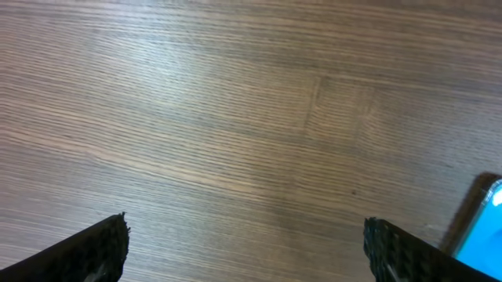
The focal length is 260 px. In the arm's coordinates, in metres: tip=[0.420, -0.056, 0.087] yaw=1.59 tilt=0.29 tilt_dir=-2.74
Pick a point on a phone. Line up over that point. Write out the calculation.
Phone: pixel (478, 251)
Where the gripper would land: (264, 163)
Offset right in the picture: about 0.155 m
Offset up in the picture: about -0.058 m
Picture right, in the arm's axes = (cos(yaw), sin(yaw)) = (cos(1.59), sin(1.59)) = (-0.019, 1.000)
Picture up, in the arm's axes = (-sin(yaw), cos(yaw)) = (-1.000, -0.019)
Move = offset right * picture right + offset up * picture up = 0.155 * (-0.019, 1.000) + (-0.058) * (-1.000, -0.019) = (0.055, 0.156) m
Goal = tip + move = (0.420, -0.056) + (0.055, 0.156) = (0.475, 0.100) m
Length of the move = sqrt(0.055^2 + 0.156^2) = 0.165 m
Lined up before the move (within 0.02 m)? 0.165 >= 0.02, so no
